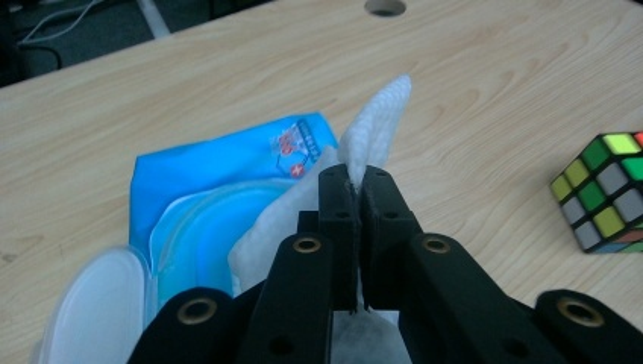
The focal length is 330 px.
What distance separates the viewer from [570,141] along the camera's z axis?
26.8 centimetres

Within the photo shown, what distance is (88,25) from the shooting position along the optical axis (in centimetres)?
148.4

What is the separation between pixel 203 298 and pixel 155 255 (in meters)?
0.11

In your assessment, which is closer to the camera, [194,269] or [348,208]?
[348,208]

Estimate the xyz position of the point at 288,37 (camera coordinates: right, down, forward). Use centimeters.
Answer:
(-3.6, -16.0, 36.0)

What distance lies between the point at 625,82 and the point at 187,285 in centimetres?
40.7

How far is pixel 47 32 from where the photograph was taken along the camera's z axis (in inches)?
57.18

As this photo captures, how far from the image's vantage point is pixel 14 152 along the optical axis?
0.27 metres

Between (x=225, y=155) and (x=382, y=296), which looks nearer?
(x=382, y=296)

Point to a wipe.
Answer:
(375, 125)

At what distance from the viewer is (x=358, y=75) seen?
321 millimetres

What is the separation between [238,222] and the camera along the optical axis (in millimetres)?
157

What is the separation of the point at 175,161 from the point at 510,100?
0.932 ft

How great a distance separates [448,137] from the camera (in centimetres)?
27.3

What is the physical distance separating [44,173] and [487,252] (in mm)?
336

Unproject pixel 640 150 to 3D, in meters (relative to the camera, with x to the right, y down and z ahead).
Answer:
(0.184, -0.018, 0.188)

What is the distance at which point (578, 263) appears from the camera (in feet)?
0.69

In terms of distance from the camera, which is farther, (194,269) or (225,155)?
(225,155)
